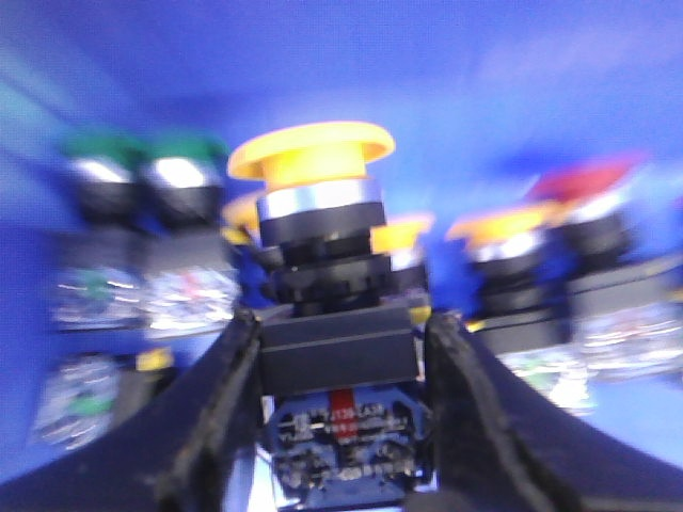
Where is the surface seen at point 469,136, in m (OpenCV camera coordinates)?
(0.061, -0.046, 0.253)

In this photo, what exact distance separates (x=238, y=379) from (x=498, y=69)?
0.575 ft

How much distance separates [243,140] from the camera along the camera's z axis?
0.251m

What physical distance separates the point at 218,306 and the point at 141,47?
10.3 centimetres

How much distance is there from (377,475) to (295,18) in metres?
0.142

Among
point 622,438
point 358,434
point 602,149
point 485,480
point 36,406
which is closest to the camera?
point 485,480

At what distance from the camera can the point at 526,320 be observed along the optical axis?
213 millimetres

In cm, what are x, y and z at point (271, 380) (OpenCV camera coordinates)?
(-1.4, 2.9, 10.1)

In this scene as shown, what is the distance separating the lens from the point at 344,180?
10.5 centimetres

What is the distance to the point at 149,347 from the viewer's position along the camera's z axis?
219 millimetres

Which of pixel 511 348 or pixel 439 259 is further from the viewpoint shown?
pixel 439 259

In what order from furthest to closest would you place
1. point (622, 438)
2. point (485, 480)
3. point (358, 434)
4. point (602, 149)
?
point (602, 149) → point (622, 438) → point (358, 434) → point (485, 480)

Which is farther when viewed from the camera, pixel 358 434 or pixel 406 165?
pixel 406 165

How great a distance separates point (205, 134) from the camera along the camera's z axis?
24.5 cm

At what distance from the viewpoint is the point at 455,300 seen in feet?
0.763

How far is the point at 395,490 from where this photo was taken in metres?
0.098

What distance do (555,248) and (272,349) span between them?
15.5cm

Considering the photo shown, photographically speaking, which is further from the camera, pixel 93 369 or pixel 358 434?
pixel 93 369

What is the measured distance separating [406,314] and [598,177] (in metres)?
0.160

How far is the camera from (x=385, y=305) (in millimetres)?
103

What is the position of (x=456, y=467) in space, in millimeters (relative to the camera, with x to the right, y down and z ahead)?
(19, 39, 88)

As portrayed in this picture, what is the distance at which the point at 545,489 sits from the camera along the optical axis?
58 millimetres

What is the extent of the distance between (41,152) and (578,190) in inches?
8.55
